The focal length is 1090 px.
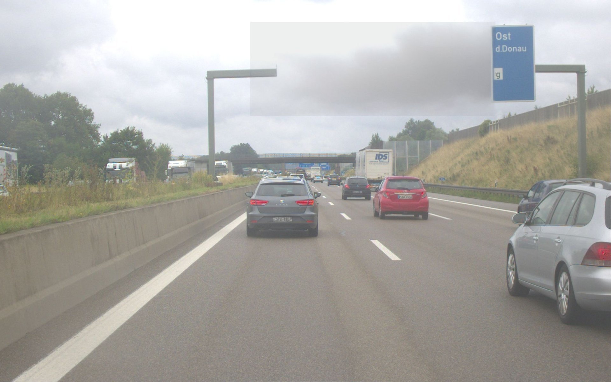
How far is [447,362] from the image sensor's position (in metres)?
8.92

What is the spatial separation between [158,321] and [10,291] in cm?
213

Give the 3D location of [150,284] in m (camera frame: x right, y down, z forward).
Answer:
(-2.08, 1.31, 14.80)

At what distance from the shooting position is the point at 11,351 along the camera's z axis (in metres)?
9.21

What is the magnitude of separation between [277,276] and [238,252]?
15.8 feet

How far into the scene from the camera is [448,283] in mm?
15457

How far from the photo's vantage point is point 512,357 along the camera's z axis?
9.31 m

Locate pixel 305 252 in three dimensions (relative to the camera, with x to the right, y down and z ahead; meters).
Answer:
(0.04, 1.26, 21.24)

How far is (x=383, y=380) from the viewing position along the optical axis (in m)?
8.27

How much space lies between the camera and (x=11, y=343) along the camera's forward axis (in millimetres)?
9284

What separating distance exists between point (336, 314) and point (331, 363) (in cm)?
313

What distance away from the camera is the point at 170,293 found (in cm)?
1395

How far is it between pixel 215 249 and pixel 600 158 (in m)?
45.0

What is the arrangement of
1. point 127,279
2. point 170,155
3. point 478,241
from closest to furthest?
point 127,279 < point 478,241 < point 170,155

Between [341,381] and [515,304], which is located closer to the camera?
[341,381]

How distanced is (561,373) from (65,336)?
14.9ft

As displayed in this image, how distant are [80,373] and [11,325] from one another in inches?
50.2

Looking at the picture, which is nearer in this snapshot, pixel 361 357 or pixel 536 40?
pixel 361 357

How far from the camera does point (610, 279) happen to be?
975cm

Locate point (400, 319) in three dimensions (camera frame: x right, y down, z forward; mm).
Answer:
(1041, 1404, 11695)

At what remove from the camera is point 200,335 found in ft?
34.0

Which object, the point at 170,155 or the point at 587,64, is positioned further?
the point at 587,64

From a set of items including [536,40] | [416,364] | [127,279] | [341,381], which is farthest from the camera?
[536,40]
